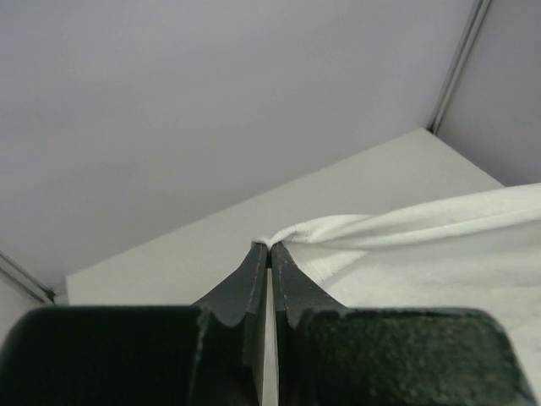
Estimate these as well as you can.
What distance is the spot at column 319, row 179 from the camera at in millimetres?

approximately 896 millimeters

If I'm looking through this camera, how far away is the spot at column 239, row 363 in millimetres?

approximately 53 millimeters

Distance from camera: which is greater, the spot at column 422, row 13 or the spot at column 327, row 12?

the spot at column 422, row 13

